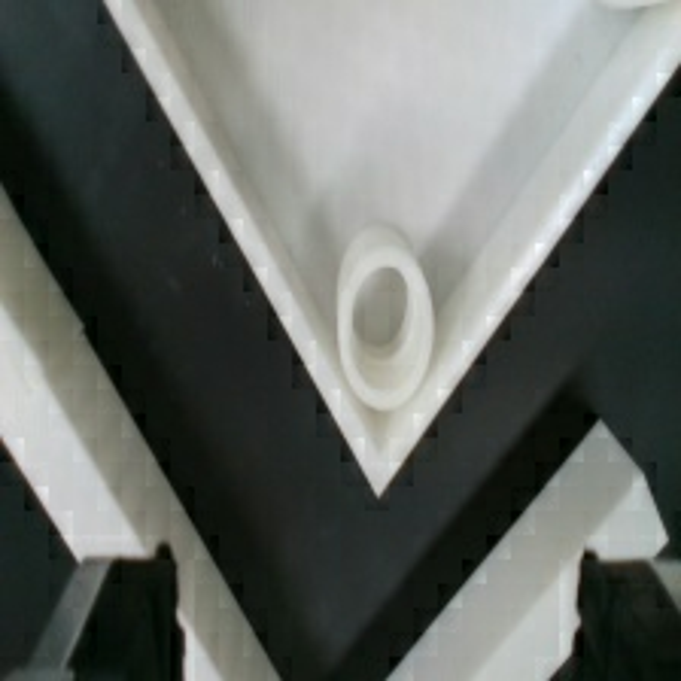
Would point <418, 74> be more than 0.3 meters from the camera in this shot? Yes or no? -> No.
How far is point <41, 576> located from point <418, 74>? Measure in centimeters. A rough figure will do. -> Point <41, 576> and point <418, 74> are 19 centimeters apart.
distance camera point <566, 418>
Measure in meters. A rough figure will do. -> The range from the camera to point <566, 418> is 0.20 meters.
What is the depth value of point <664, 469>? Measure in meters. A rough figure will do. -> Point <664, 469> is at a depth of 0.21 meters.
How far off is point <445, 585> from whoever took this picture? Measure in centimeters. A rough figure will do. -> Point <445, 585> is at a depth of 21 centimeters.
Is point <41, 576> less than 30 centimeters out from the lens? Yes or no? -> Yes.
